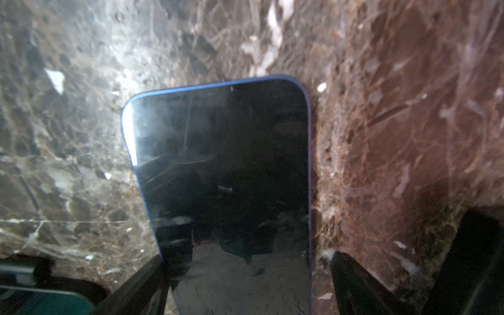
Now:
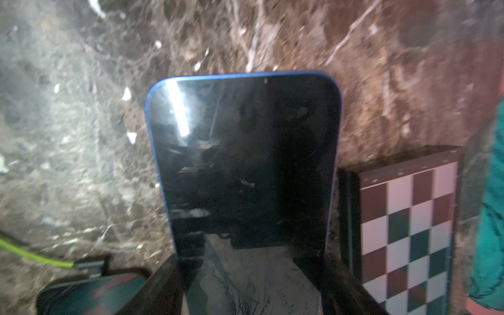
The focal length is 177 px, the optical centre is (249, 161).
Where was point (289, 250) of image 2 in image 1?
moved
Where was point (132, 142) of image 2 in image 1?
[59, 91]
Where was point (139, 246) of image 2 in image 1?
[89, 257]
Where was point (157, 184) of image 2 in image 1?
[109, 174]
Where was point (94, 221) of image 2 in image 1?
[20, 211]
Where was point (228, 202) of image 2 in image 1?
moved
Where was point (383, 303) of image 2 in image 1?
out of view
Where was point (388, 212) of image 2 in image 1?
out of view
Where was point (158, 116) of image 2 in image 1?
moved
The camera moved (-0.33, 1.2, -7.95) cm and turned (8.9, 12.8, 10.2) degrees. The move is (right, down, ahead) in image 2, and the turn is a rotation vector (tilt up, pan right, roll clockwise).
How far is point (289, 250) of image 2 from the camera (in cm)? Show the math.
In image 1: it moved, so can't triangulate
Estimated depth: about 8.2 cm
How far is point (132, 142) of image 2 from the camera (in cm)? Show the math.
In image 1: (59, 91)
Lens distortion: small
With the camera's turn undone = (59, 91) rotated by (-8.9, -12.8, -10.2) degrees = (-54, 151)
Shift in x = -54 - 132 = -186 px
Pixels from centre = -54 - 249 = -303 px
Depth = (focal length * move right - pixels from centre * move ahead) / shift = (177 * (-0.33) - (-303) * (-7.95)) / (-186) = (-58.41 - 2408.85) / (-186) = -2467.26 / (-186) = 13.3 cm
